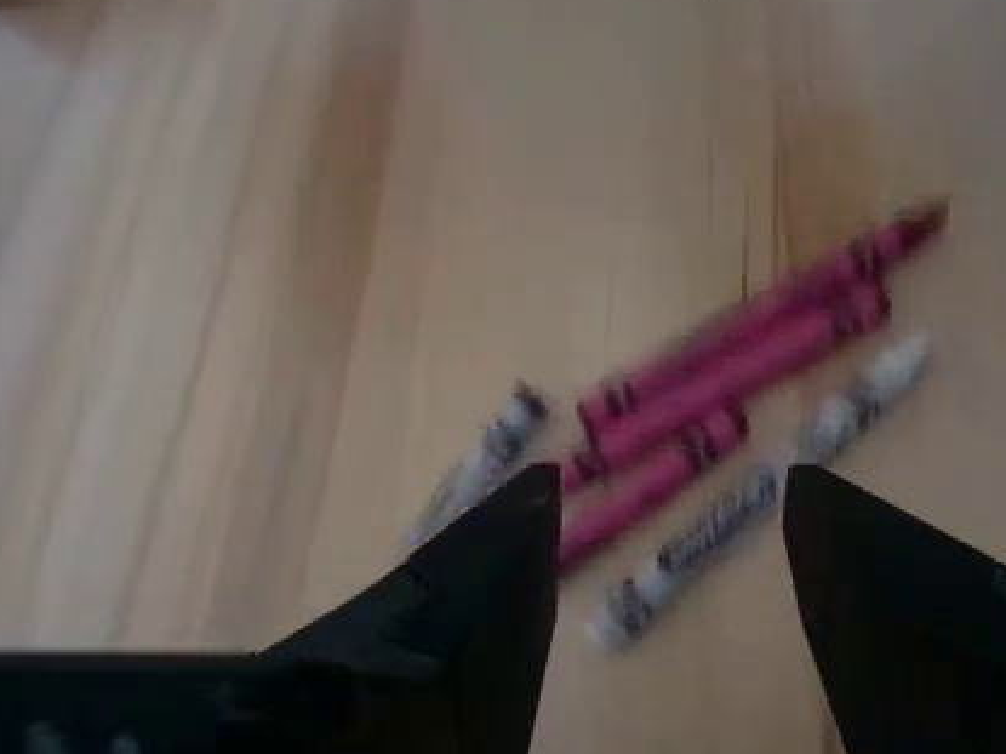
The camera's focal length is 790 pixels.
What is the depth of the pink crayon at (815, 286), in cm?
17.2
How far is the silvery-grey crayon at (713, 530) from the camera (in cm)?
15.9
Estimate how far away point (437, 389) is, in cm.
19.0
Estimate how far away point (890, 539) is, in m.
0.08
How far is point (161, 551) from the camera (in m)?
0.19
